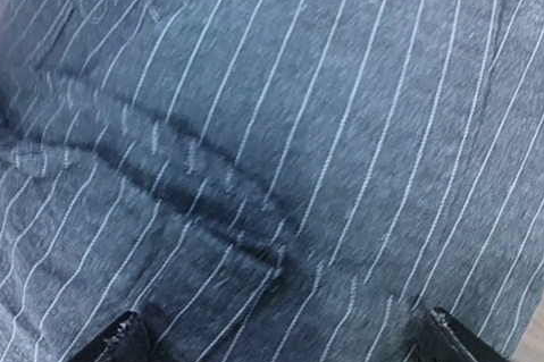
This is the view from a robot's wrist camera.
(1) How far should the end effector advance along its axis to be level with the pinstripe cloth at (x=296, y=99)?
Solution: The forward offset of the pinstripe cloth at (x=296, y=99) from the gripper's fingertips along the gripper's pointing direction is 0.036 meters.
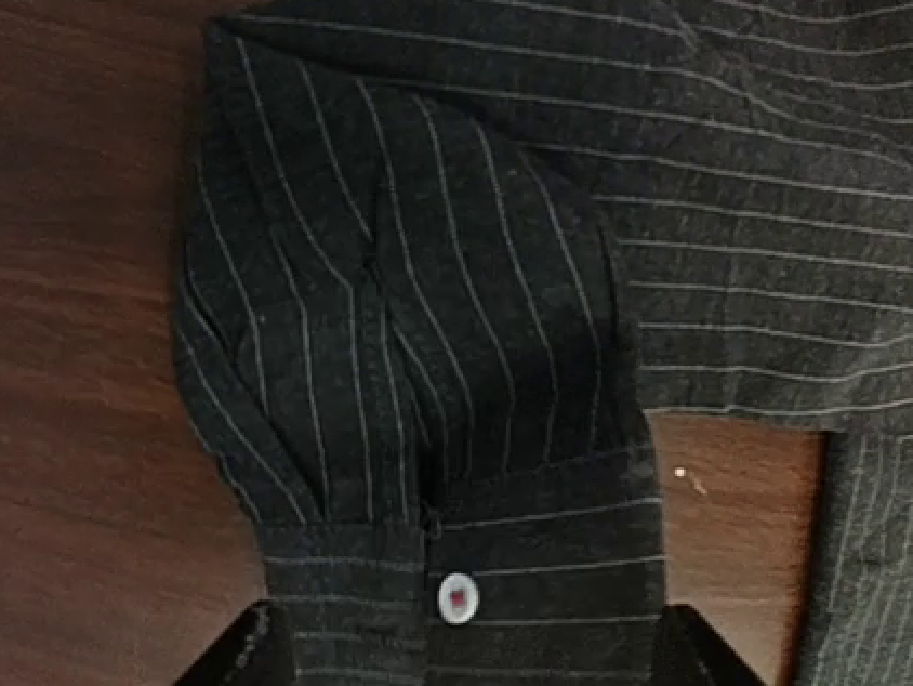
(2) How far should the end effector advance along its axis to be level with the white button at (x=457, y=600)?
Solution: The forward offset of the white button at (x=457, y=600) from the gripper's fingertips along the gripper's pointing direction is 0.053 meters.
